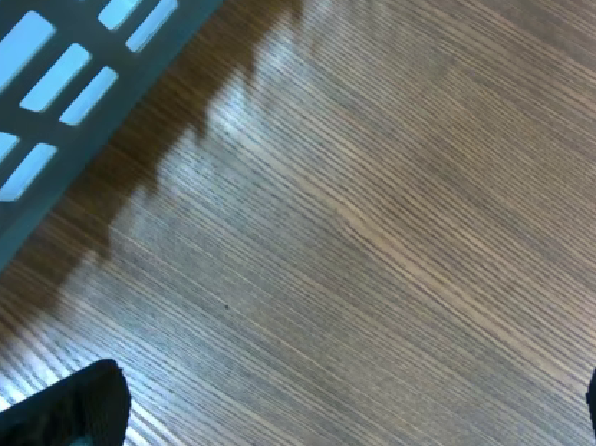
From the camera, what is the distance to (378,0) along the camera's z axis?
0.227 meters

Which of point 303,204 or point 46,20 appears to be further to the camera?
point 303,204

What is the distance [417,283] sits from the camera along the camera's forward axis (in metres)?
0.215

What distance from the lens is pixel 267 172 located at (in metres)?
0.227

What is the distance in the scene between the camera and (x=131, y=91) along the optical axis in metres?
0.219

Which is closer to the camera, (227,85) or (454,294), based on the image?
(454,294)

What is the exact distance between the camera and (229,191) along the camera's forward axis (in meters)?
0.229

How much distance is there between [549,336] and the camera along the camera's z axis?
205 millimetres

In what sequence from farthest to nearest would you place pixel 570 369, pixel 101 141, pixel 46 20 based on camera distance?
pixel 101 141 > pixel 570 369 > pixel 46 20

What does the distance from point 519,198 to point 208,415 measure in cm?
17.8

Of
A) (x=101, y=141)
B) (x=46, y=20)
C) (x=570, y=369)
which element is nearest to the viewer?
(x=46, y=20)

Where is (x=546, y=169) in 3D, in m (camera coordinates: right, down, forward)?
(0.120, -0.026, 0.211)

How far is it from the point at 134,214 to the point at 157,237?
0.051 feet

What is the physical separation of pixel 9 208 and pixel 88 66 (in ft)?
0.212

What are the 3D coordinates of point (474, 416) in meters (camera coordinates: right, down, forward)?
(0.082, 0.090, 0.207)

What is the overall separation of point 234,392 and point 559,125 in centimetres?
20.1

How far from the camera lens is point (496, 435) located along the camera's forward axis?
206mm

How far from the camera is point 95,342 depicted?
0.232 m

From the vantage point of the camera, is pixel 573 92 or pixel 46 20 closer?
pixel 46 20

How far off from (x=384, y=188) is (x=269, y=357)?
3.78 inches

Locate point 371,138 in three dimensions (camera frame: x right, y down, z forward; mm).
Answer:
(36, -41, 222)

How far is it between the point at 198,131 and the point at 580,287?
0.198 meters

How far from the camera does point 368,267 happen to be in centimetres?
21.8
